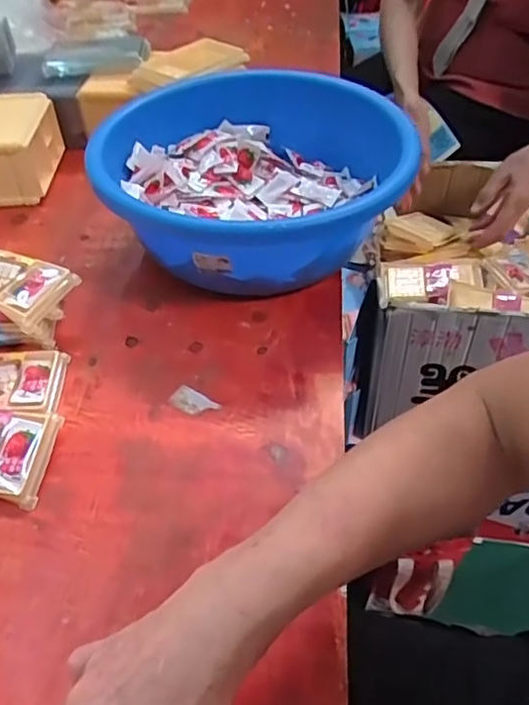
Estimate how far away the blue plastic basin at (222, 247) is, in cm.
63.8
